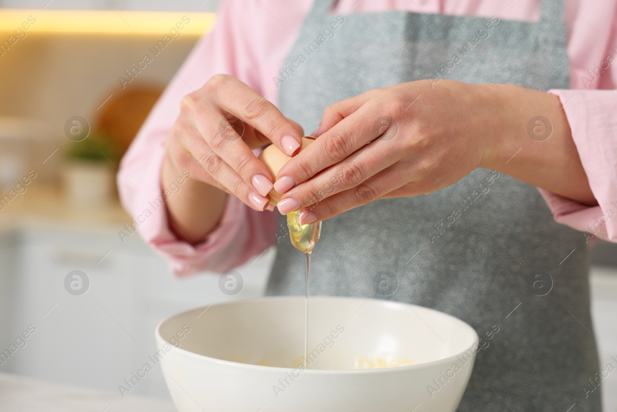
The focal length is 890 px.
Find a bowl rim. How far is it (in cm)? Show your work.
Location: (310, 372)
Edges: (157, 339), (475, 345)
Size in the image = √((475 − 157)² + (345 − 339)²) = 318 px
Real size ≈ 22.0 cm
Depth = focal length × real size ÷ size in the image = 890 × 22.0 ÷ 318 = 61.6 cm
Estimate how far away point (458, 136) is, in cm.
70.0
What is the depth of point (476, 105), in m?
0.711
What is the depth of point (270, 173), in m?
0.717
